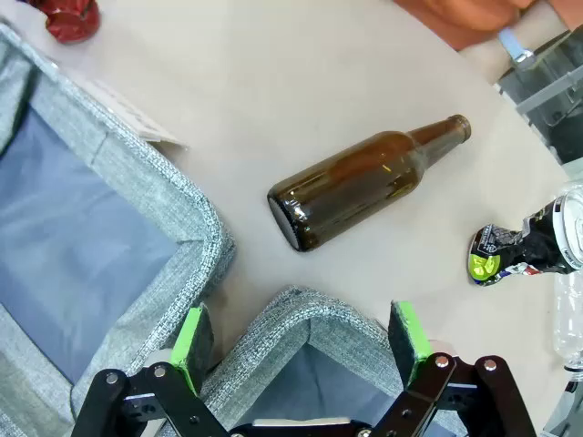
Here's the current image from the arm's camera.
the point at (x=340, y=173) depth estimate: 22.6 centimetres.
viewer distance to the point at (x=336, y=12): 30.3 centimetres.
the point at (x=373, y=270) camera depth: 27.2 centimetres.
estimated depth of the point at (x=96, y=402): 7.2 centimetres.
